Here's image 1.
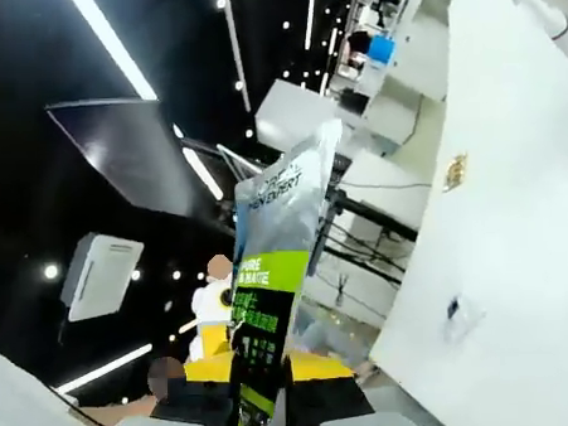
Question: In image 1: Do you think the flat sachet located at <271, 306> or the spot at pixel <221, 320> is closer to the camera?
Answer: the flat sachet located at <271, 306>

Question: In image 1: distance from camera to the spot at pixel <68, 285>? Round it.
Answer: 1.79 m

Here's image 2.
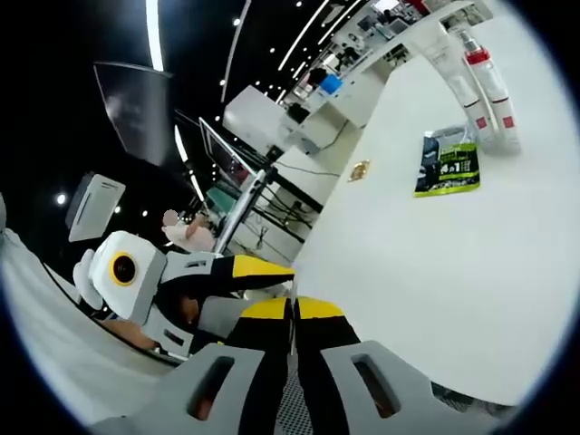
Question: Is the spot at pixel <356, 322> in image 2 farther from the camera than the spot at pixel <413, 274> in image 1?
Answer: no

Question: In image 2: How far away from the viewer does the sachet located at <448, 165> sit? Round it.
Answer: 0.21 m

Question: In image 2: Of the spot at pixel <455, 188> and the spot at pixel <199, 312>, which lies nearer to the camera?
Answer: the spot at pixel <199, 312>

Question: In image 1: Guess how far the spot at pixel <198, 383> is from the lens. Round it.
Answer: 0.07 m

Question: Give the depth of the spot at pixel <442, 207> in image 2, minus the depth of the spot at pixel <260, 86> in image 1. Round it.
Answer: -4.35 m

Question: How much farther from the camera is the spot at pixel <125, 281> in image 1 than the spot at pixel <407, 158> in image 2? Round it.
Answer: 2.27 m

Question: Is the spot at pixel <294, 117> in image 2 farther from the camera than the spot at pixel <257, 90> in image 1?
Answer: no

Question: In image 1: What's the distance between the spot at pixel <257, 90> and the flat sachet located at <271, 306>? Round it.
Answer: 5.04 m

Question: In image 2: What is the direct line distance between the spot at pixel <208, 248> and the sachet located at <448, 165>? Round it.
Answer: 2.21 m

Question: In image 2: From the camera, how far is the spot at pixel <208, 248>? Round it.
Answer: 2.02 m

